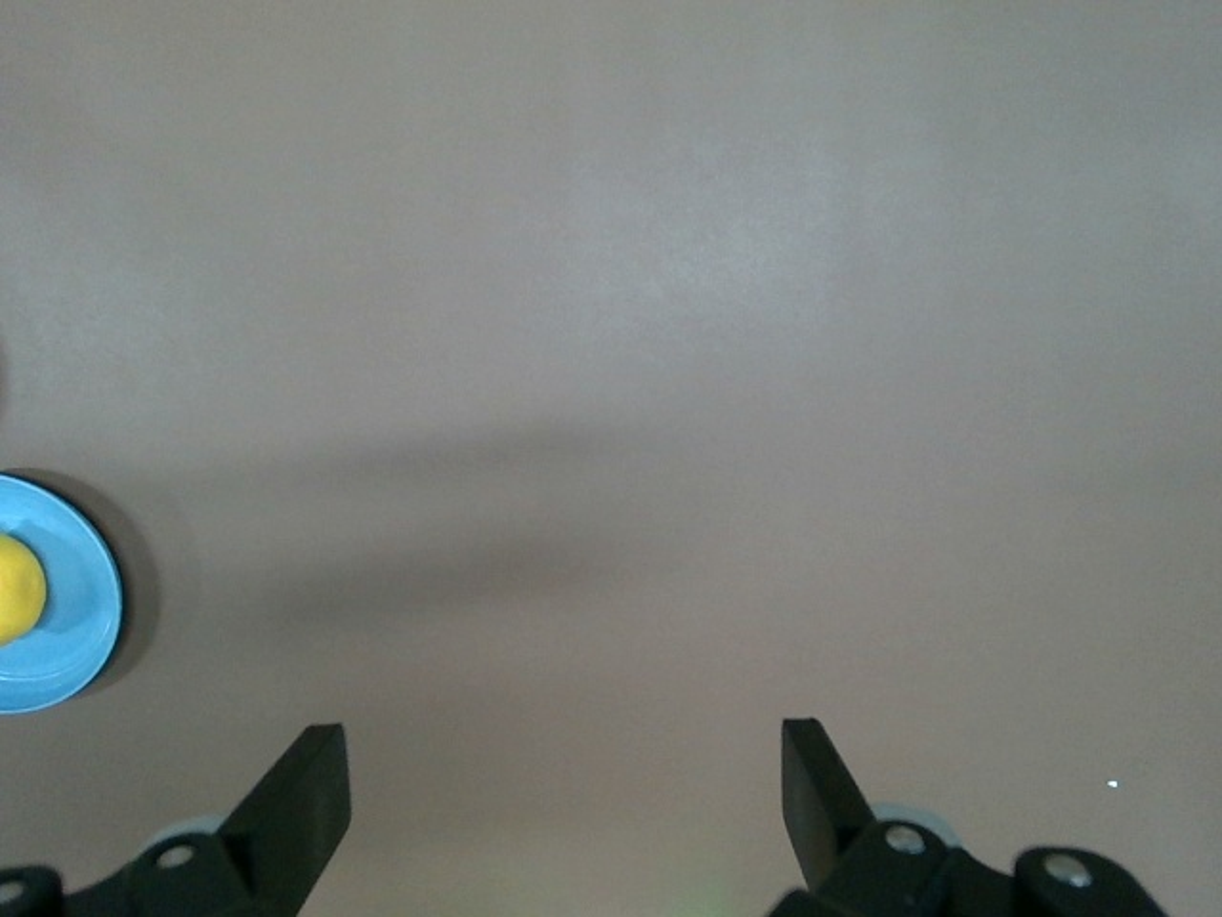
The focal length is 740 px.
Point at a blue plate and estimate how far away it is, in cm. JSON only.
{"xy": [56, 595], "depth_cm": 58.7}
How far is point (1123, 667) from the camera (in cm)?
62.1
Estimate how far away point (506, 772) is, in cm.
63.1
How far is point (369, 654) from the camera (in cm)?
61.2
